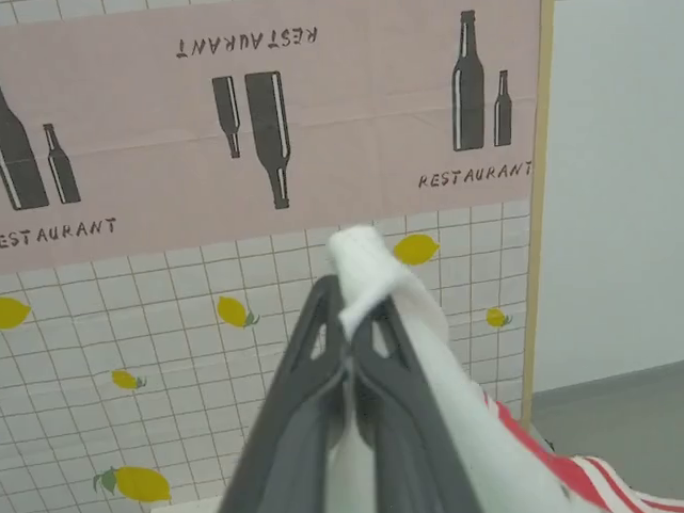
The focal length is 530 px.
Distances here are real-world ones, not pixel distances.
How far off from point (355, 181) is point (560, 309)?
0.626m

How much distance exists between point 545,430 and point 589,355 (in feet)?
0.639

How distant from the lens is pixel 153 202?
0.685m

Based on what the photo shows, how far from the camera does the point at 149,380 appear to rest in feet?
2.590

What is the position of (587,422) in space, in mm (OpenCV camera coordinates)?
(556, 378, 1184)

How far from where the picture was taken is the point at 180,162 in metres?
0.672

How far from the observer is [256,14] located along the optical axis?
621 millimetres

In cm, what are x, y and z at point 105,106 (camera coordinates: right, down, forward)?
(-29.1, -18.6, 62.8)

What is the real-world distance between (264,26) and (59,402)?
0.624 meters

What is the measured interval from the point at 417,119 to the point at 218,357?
0.459 m

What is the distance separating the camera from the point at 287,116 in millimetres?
676

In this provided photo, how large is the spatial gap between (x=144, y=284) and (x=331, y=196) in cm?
29.1

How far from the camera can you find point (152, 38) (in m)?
0.609

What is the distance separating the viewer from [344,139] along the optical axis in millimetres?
702

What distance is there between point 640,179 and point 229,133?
81.3 centimetres

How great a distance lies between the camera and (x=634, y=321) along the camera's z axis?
1.163m

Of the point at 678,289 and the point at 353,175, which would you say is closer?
the point at 353,175

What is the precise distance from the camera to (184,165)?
67.4cm

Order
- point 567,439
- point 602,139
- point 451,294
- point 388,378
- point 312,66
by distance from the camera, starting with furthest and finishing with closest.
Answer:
point 567,439 → point 602,139 → point 451,294 → point 312,66 → point 388,378

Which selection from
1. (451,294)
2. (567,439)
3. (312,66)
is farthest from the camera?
(567,439)

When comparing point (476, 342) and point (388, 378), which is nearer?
point (388, 378)

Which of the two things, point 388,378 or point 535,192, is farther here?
point 535,192

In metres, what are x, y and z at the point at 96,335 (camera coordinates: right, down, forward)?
(-0.357, 0.114, 0.744)
